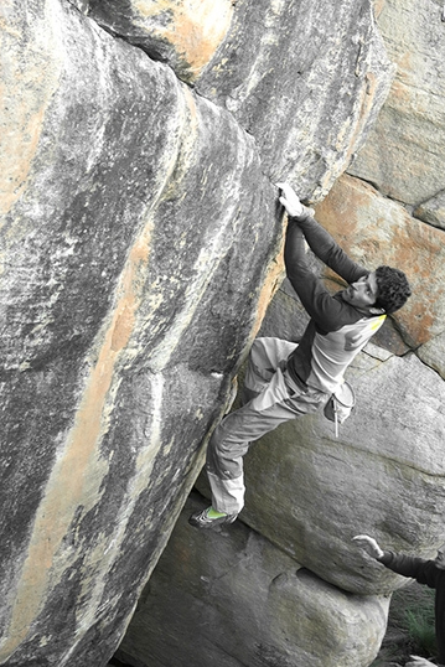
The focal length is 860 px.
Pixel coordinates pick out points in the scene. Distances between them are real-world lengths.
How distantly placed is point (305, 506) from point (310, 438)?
2.02 ft

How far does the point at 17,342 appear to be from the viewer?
151 inches

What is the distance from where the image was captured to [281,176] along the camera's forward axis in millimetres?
5561

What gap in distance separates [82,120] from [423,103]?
12.4 ft

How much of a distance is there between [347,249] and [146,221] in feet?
9.24

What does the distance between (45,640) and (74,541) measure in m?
0.86

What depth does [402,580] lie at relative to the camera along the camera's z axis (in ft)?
24.9

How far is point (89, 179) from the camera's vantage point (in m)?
3.69

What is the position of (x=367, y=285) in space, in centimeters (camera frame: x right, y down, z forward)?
(86, -28, 512)

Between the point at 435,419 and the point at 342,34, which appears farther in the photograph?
the point at 435,419

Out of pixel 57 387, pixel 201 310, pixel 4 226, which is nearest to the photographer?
pixel 4 226

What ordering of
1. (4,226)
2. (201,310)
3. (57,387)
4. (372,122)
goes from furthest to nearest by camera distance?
(372,122)
(201,310)
(57,387)
(4,226)

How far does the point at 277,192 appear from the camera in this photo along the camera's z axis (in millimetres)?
5453

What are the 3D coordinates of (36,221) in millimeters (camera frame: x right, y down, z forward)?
(-775, -467, 3575)

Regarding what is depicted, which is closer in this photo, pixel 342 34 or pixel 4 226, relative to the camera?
pixel 4 226

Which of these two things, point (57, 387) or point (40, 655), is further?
point (40, 655)

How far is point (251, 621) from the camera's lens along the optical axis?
7.67 metres

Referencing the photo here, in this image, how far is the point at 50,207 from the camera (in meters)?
3.60

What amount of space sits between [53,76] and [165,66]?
86cm

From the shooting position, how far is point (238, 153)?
4.75 m

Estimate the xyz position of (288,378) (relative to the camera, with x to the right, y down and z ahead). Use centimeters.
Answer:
(44, 30, 576)

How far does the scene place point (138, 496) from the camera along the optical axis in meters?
5.46

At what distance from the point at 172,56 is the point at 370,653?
18.6 ft
